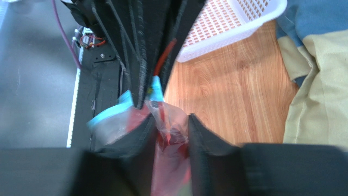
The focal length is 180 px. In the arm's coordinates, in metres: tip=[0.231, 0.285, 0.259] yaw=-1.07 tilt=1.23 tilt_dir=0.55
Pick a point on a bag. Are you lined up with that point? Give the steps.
Bag: at (169, 132)
Where the gripper would land if it went straight down: (170, 117)
Error right in the image ≈ 0.003 m
Error up in the image ≈ -0.016 m
Image right, in the arm's axes = (cos(yaw), sin(yaw)) = (cos(-1.07), sin(-1.07)) = (0.480, -0.877)
Image up, in the arm's axes = (-sin(yaw), cos(yaw)) = (0.877, 0.480)
Move = error right × image right + error up × image up = 0.003 × (0.480, -0.877) + (-0.016) × (0.877, 0.480) = (-0.013, -0.010) m
Goal = tip + move = (0.231, 0.285) + (-0.013, -0.010) = (0.218, 0.275) m
Distance to move = √((-0.013)² + (-0.010)²) = 0.016 m
Lined up (within 0.02 m)? 0.016 < 0.02, so yes
